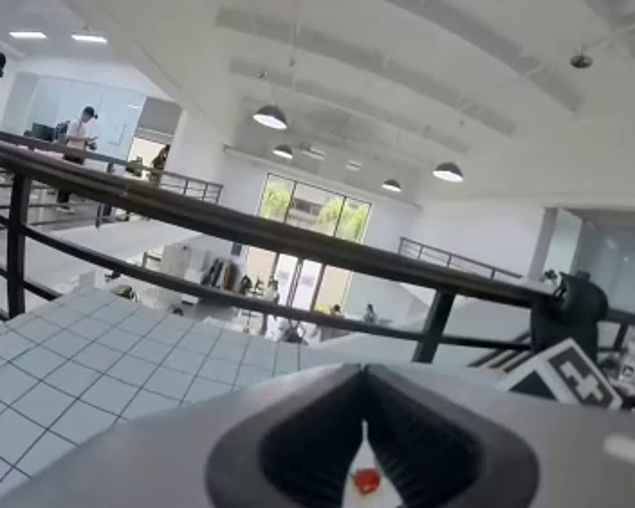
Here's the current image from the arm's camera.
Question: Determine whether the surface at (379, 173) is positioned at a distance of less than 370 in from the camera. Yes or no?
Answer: yes

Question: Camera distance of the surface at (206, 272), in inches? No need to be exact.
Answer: From where the picture was taken, the surface at (206, 272) is about 270 in away.

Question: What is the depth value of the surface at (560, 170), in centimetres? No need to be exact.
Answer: The camera is separated from the surface at (560, 170) by 305 cm.

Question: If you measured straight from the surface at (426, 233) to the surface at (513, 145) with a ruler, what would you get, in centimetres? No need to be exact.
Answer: Between the surface at (426, 233) and the surface at (513, 145), the distance is 271 cm.

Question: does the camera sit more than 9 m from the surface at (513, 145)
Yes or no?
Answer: no

